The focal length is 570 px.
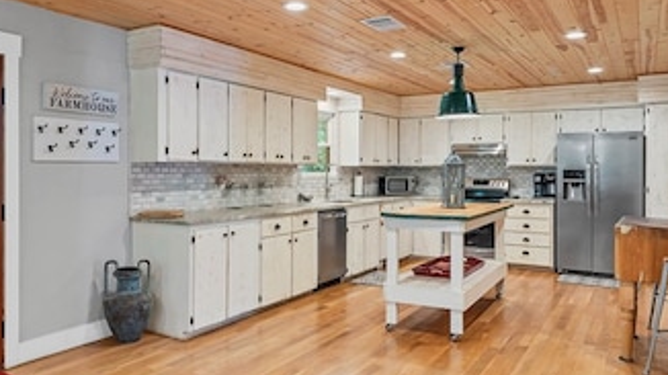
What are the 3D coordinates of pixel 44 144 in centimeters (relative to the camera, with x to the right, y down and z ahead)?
(-198, -29, 382)

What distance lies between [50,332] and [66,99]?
1634 mm

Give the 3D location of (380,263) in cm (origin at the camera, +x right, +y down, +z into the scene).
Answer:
(56, 94, 714)

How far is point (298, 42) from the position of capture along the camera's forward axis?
481 cm

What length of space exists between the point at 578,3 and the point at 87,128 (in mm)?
3482

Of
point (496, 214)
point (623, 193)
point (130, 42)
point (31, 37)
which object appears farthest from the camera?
point (623, 193)

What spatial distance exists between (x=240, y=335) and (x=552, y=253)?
4.31m

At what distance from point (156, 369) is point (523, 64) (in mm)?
4483

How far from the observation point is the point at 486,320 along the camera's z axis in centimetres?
492

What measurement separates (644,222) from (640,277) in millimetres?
507

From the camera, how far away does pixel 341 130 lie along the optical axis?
24.0 ft

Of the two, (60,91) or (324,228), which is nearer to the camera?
(60,91)

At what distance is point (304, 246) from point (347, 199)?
193 centimetres

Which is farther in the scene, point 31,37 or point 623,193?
point 623,193

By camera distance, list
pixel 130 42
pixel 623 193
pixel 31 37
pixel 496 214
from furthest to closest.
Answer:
pixel 623 193, pixel 496 214, pixel 130 42, pixel 31 37

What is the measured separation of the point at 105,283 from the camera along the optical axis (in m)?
4.29

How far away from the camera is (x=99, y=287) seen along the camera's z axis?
167 inches

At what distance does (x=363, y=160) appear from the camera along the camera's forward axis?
730 cm

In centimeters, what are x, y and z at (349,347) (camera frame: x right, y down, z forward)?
(11, 116, 417)

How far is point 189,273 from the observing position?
4.27m

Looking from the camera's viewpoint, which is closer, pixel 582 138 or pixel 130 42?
pixel 130 42

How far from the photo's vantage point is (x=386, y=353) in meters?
4.04

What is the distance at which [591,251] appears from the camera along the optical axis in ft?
22.4
